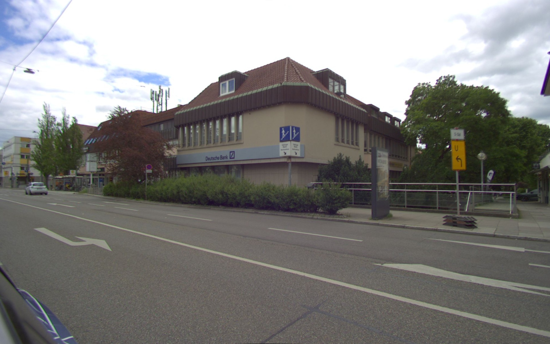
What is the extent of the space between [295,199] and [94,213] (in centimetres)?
917

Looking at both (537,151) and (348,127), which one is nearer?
(348,127)

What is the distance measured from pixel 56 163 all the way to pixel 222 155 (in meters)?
45.2

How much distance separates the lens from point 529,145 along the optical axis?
44.2m

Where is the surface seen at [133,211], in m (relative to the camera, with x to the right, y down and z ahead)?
(-6.96, 1.99, 14.53)

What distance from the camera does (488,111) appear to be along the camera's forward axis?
3021 centimetres

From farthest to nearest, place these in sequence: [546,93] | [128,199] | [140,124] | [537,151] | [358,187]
[537,151] > [140,124] > [128,199] > [546,93] > [358,187]

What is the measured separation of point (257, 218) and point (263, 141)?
10910 millimetres

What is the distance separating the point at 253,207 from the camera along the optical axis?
1480cm

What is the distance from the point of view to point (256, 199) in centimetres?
1373

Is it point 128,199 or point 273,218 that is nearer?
point 273,218

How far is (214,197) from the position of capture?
15.6 m

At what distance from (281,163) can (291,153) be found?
7.70 metres

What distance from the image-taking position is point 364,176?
15946 mm

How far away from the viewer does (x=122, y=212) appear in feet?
45.5

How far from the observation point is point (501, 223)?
30.0 feet

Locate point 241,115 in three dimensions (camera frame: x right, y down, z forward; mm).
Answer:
(-2476, -4540, 24020)

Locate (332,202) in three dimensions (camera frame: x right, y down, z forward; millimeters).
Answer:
(2355, 1161, 10985)

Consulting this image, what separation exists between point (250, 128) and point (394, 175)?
25.5 meters

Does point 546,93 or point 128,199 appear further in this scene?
point 128,199

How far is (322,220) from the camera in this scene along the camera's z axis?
430 inches

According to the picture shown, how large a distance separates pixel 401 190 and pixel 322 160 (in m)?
8.49

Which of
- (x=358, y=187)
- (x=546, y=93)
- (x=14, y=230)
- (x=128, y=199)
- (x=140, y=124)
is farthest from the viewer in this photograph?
(x=140, y=124)
